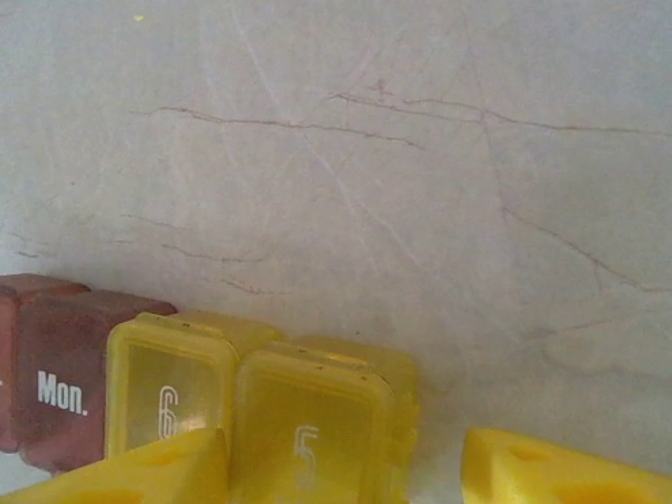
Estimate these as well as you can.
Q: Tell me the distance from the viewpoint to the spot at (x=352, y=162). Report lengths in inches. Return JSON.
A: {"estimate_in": 4.2}
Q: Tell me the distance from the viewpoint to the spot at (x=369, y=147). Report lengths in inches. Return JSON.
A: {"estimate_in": 4.1}
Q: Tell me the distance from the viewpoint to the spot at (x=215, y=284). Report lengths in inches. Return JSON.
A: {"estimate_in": 4.8}
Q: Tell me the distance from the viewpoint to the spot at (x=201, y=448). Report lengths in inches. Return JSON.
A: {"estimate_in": 3.2}
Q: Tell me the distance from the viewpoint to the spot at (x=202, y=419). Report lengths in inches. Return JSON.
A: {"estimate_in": 3.8}
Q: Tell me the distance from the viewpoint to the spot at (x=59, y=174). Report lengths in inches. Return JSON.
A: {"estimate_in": 5.6}
